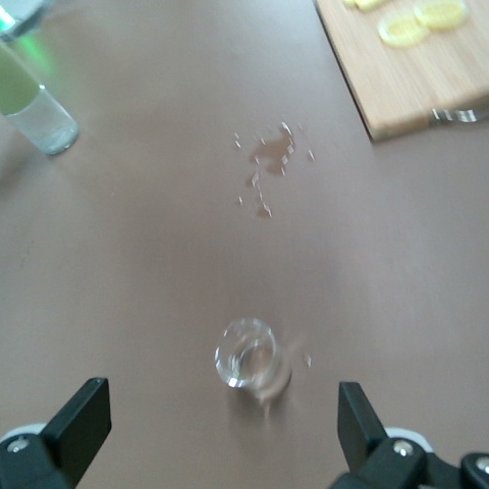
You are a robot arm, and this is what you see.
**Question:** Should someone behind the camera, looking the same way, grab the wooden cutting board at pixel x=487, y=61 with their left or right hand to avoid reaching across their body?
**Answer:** right

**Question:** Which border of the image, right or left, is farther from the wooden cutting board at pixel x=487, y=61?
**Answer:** left

